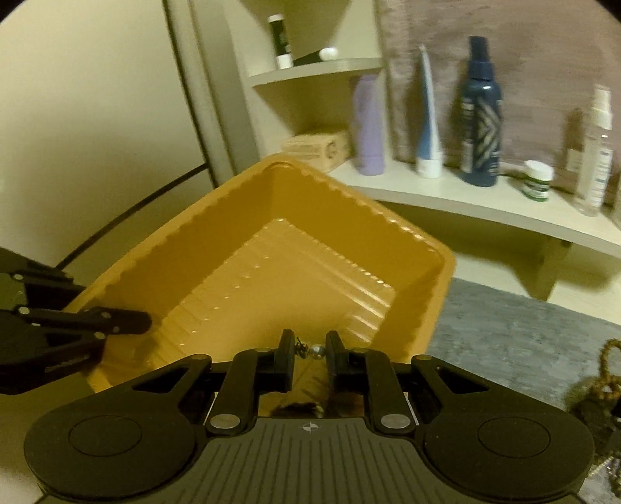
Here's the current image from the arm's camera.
The actual distance between the surface at [224, 394] and the surface at [548, 179] is close to 12 inches.
The range from the camera to the surface at [310, 282] is 11 inches.
The surface at [548, 179] has a depth from the camera of 8 inches.
In this image, the depth of the surface at [497, 353] is roughly 8 inches.
From the viewpoint of this photo, the surface at [223, 81] is 15 inches away.
